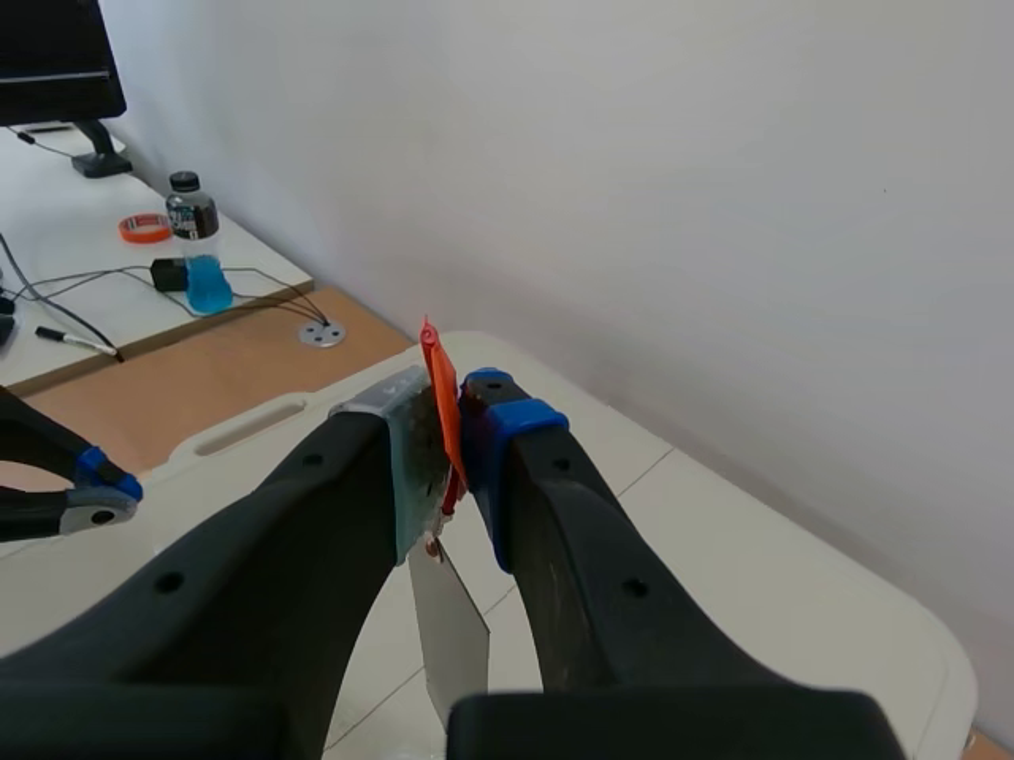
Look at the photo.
Operator: Does the blue liquid need moving right or left to be centred horizontally in the frame?
1) left
2) right
Robot: 2
Operator: With the wrist camera held in place, toward which side should the bottle be moved to centre it horizontally in the image?
1) right
2) left
Robot: 1
